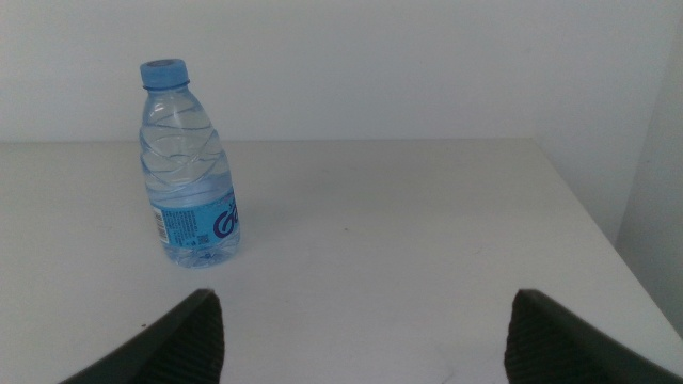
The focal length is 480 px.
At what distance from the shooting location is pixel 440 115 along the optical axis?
63.0 centimetres

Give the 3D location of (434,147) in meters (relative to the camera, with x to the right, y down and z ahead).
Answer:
(0.120, -0.056, 0.622)

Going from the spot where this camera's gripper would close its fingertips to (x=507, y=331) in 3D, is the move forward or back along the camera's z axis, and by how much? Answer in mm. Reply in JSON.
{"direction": "forward", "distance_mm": 210}

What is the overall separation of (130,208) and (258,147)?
18.9 cm

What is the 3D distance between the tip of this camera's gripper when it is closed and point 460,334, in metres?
0.231

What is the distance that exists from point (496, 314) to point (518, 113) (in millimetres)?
356

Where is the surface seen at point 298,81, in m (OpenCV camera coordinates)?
(-0.055, -0.140, 0.617)

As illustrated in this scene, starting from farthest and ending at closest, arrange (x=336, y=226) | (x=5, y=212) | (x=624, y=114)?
(x=624, y=114) → (x=5, y=212) → (x=336, y=226)

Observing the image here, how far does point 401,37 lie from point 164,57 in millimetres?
297

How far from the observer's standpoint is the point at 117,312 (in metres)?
0.360

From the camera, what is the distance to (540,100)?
61.2 centimetres

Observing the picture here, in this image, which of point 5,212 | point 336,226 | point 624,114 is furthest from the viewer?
point 624,114

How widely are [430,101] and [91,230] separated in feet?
1.365

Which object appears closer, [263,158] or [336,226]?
[336,226]

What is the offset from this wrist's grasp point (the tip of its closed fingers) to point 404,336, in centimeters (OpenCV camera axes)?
(3.6, 6.6, 20.9)

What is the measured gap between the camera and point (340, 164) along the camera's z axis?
0.582 meters

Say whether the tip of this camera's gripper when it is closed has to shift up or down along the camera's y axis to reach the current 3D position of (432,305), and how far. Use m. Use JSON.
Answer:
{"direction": "down", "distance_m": 0.052}

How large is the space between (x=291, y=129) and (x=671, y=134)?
463 millimetres

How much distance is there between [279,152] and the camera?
618 millimetres

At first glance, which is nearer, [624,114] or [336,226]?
[336,226]

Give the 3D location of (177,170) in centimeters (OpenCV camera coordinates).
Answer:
(-12.2, -1.6, 36.1)

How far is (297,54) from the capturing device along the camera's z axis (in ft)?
1.968

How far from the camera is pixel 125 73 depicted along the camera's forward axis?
24.57 inches

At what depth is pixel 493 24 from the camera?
57.0cm

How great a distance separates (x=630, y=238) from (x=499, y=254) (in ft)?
1.191

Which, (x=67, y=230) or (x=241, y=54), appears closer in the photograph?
(x=67, y=230)

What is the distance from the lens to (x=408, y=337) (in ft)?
1.073
